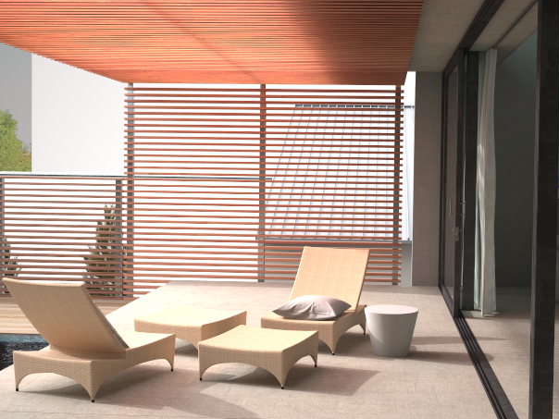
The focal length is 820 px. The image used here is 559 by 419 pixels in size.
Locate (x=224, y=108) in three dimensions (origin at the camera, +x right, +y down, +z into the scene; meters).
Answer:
(-0.77, -1.42, 11.58)

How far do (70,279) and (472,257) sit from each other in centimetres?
590

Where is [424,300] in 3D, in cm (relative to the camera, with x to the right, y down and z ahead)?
(180, 113, 1008)

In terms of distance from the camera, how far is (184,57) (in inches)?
346

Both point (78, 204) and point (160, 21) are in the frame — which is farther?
point (78, 204)

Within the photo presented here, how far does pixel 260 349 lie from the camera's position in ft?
19.9

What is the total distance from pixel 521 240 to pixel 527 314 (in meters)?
2.26

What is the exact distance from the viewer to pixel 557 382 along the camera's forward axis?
6.11 m

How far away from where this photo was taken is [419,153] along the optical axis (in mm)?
11197

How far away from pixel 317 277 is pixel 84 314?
2.87m

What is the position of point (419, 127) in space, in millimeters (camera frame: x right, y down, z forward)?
(1939, -1139, 11182)

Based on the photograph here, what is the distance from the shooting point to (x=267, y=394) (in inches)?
232

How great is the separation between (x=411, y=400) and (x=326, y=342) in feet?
4.94

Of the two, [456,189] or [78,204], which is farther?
[78,204]

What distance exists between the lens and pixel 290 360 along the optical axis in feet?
20.1

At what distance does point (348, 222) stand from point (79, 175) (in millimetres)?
8916

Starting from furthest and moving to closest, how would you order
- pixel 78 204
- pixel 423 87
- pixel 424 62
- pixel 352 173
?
1. pixel 78 204
2. pixel 352 173
3. pixel 423 87
4. pixel 424 62

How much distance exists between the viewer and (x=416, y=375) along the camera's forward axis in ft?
21.0

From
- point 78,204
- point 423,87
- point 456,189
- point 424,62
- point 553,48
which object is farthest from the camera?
point 78,204

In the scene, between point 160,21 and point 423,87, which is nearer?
point 160,21

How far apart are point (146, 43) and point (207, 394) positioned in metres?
3.61

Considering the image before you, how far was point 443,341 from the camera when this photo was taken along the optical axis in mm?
7655

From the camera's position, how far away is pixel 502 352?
23.3 feet
